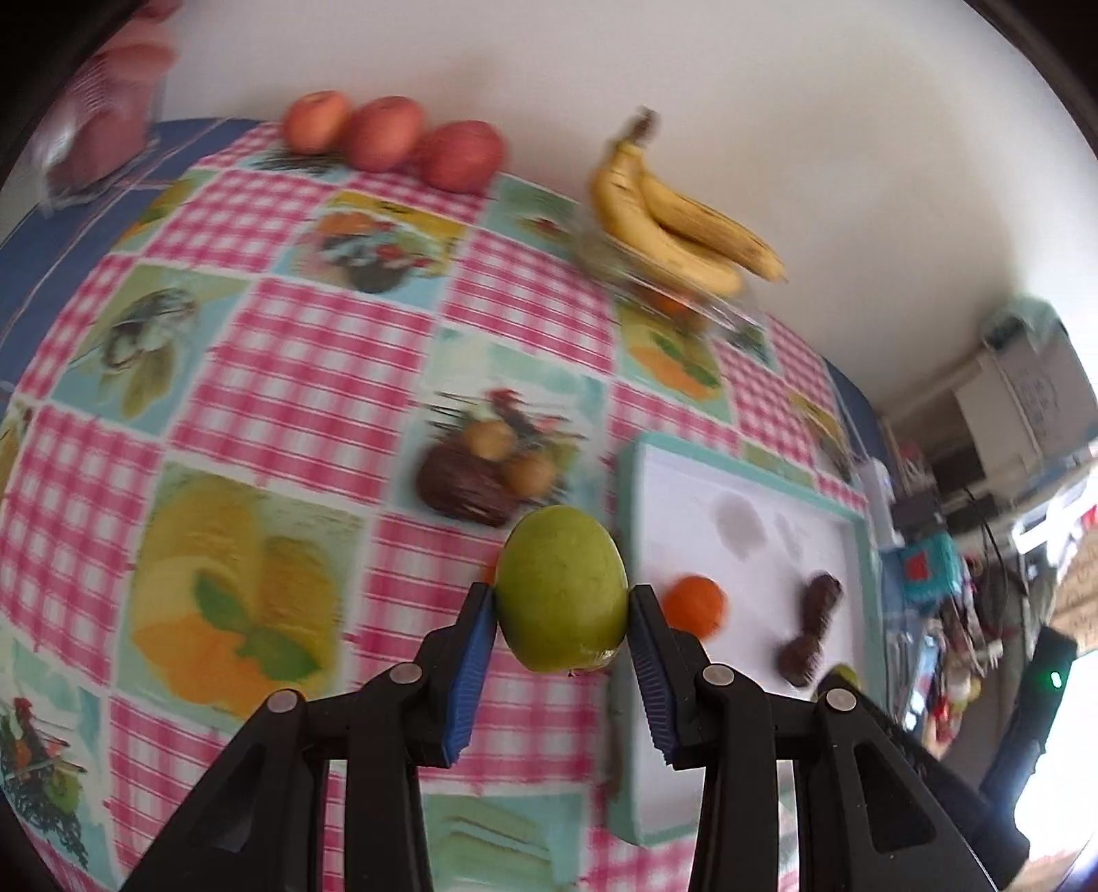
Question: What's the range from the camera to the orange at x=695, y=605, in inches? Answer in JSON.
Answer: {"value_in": 8}

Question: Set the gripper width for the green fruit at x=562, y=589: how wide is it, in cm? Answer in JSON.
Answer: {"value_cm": 4}

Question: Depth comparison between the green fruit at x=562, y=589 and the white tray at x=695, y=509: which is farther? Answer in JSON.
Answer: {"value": "white tray"}

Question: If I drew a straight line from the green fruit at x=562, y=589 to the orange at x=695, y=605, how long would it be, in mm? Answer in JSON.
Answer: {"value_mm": 130}

